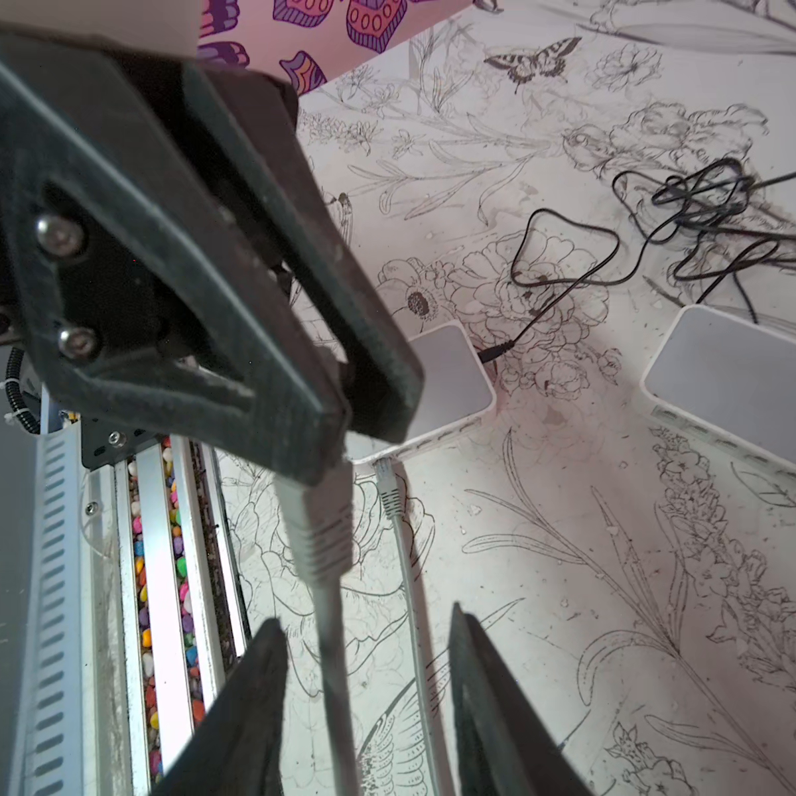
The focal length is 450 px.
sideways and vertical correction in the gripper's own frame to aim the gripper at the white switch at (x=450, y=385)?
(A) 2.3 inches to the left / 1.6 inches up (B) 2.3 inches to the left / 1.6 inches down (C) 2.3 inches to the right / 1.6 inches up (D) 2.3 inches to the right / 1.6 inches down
D
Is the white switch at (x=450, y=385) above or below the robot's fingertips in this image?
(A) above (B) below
A
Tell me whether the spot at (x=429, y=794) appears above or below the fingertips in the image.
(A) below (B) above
A
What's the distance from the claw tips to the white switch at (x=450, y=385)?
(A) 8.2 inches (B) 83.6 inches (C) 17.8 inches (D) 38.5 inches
A
